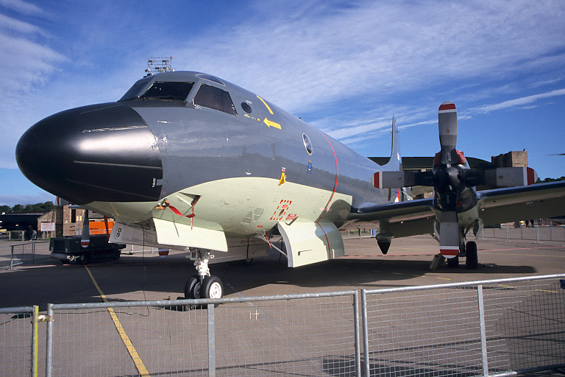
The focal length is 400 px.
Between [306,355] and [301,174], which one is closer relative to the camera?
[306,355]

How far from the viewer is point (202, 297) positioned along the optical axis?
7.78m

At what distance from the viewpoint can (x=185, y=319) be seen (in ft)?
23.9

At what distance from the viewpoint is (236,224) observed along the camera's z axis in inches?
343

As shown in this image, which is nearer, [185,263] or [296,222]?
[296,222]

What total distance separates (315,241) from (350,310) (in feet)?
9.15

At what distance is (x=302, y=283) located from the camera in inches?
463

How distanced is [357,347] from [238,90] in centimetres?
633

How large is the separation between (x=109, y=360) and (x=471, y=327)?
204 inches

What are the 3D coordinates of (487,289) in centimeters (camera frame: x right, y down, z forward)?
(464, 228, 900)

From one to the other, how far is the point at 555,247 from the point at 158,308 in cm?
2561

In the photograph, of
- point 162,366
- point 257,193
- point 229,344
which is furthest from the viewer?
point 257,193

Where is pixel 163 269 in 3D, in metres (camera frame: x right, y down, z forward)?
(-5.16, 3.50, 17.27)

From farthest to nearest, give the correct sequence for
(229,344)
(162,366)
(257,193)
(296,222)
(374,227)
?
(374,227), (296,222), (257,193), (229,344), (162,366)

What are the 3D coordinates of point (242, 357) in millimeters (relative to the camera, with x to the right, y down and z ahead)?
(-507, 2137, 5027)

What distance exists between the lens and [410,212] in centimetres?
1300

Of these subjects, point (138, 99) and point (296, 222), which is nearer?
point (138, 99)

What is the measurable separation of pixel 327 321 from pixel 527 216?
1068 centimetres

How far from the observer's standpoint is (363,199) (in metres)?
14.1

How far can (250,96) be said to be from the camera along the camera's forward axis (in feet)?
30.0

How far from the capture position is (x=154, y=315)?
7672 millimetres

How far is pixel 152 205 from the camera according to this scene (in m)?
6.86

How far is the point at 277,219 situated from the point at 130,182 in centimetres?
414
